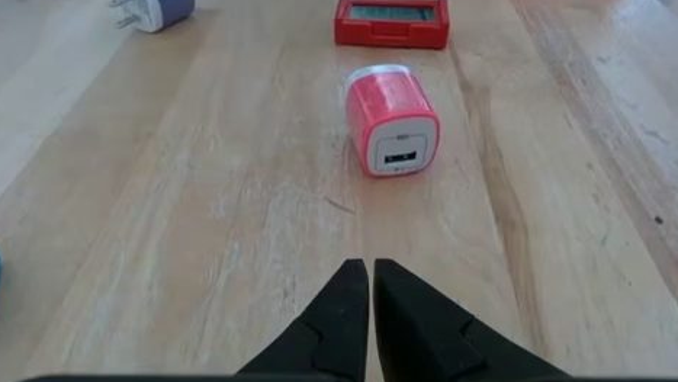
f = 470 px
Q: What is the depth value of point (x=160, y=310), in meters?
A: Approximately 0.141 m
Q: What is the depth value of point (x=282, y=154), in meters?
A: Approximately 0.195 m
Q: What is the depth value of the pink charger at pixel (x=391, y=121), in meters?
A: Approximately 0.166 m
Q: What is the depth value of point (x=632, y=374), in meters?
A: Approximately 0.128 m
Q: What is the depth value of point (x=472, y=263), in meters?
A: Approximately 0.154 m
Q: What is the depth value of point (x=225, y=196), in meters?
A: Approximately 0.177 m
